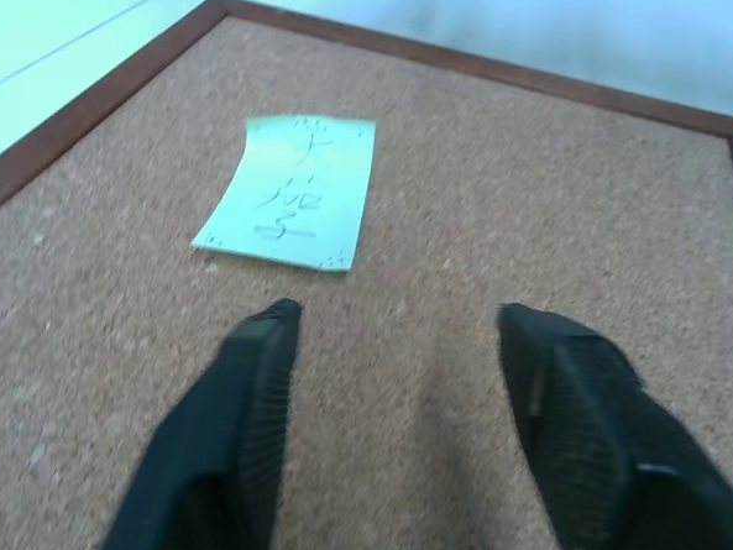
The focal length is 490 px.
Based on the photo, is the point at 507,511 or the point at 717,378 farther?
the point at 717,378

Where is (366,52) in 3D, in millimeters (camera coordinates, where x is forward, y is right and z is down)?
(251, 0, -115)

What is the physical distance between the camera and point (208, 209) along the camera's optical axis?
0.555 ft

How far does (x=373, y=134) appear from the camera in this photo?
20.5 centimetres

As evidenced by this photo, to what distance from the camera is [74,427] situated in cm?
11.8

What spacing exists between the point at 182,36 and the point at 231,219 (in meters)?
0.132

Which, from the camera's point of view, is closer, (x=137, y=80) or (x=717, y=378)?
(x=717, y=378)

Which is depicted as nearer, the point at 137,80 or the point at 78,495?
the point at 78,495

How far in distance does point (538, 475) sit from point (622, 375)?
0.034 meters

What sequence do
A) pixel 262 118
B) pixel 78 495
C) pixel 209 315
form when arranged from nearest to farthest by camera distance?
1. pixel 78 495
2. pixel 209 315
3. pixel 262 118

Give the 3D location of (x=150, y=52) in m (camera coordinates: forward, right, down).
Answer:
(0.226, -0.102, -0.105)

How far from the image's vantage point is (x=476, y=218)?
7.08 inches

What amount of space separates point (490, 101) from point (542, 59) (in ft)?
0.246

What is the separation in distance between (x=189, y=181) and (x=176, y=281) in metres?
0.047

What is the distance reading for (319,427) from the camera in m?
0.125

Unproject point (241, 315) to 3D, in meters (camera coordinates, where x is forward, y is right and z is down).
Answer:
(0.143, -0.037, 0.012)

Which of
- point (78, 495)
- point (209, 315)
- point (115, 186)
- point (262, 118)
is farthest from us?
point (262, 118)

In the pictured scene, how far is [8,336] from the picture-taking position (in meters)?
0.131

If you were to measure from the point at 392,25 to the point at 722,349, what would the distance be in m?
0.243

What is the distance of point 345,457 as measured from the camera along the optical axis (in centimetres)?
12.0

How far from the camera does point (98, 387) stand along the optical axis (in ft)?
0.410

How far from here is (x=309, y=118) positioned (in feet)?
0.679

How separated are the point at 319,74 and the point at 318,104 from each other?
0.026 metres
